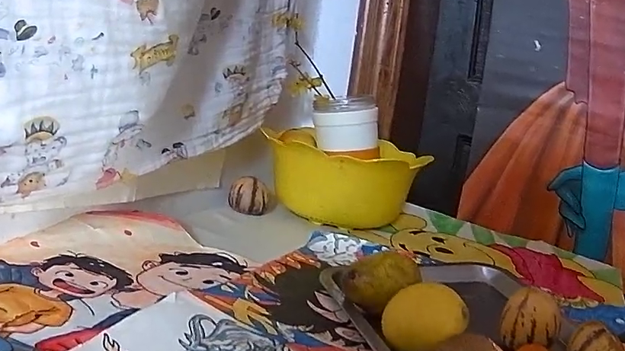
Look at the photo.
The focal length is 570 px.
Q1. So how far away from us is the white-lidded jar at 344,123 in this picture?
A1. roughly 26 in

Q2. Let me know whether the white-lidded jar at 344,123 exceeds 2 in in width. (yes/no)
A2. yes

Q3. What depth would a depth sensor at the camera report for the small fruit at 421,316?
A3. roughly 14 in

